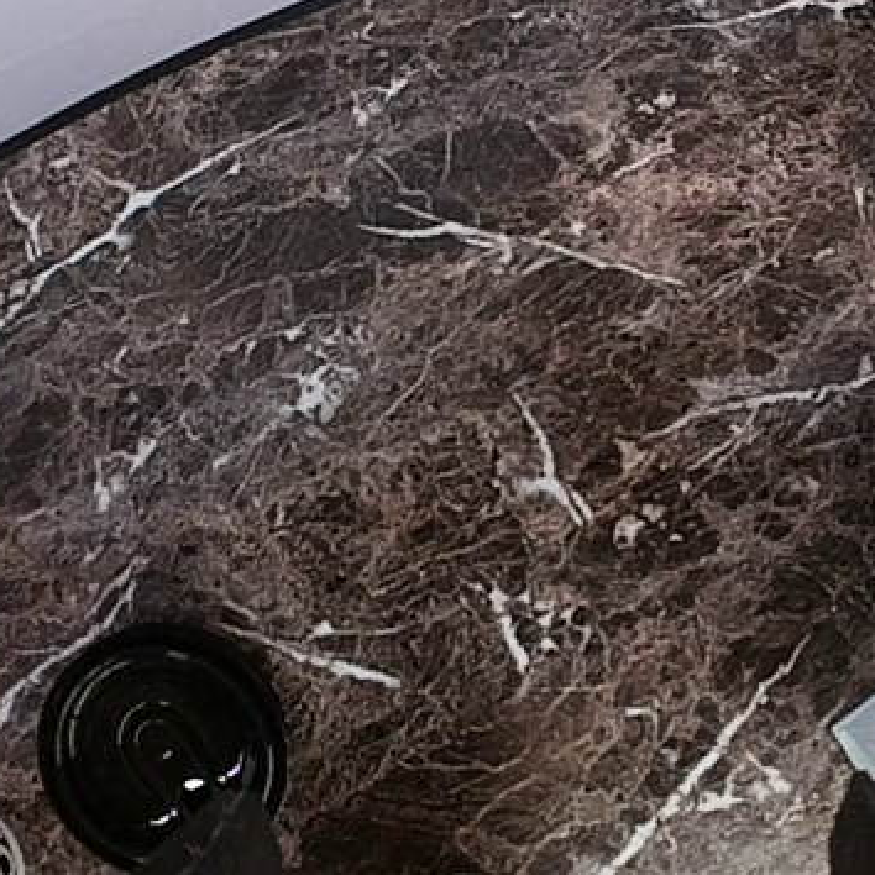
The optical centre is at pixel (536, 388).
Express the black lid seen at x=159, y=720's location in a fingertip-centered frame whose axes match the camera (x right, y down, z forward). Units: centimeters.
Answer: [-13.6, 6.3, 17.1]
